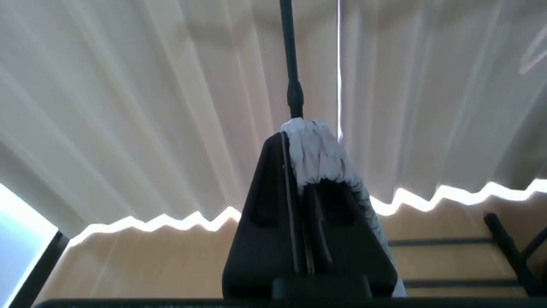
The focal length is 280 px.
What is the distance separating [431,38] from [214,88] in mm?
621

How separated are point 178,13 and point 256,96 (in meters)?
0.308

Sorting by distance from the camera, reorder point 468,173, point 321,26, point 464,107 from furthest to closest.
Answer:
1. point 468,173
2. point 464,107
3. point 321,26

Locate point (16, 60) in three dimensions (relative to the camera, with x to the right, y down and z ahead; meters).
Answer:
(-0.730, -0.267, 0.797)

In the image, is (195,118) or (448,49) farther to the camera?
(195,118)

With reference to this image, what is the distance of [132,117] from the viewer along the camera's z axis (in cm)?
93.4

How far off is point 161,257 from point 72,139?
0.622 metres

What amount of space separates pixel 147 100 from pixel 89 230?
93.9cm

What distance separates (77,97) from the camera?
0.882 metres

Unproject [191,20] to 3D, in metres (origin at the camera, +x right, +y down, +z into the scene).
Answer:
(-0.205, -0.342, 0.718)

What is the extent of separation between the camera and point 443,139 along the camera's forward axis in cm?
97.8

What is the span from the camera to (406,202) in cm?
122.9

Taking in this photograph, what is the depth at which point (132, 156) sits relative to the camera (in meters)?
1.056

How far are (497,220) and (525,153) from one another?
28.2 cm

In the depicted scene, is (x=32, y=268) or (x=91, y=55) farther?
(x=32, y=268)

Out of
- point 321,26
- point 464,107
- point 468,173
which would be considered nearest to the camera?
point 321,26

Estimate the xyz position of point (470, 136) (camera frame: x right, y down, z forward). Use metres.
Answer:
(0.695, -0.060, 0.970)

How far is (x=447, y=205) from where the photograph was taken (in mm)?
1205

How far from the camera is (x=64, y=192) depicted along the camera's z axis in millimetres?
1226

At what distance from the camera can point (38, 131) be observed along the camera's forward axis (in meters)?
0.978

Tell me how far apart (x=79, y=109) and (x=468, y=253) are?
4.887 ft

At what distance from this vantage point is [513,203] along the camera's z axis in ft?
3.815

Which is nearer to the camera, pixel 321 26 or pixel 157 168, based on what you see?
pixel 321 26
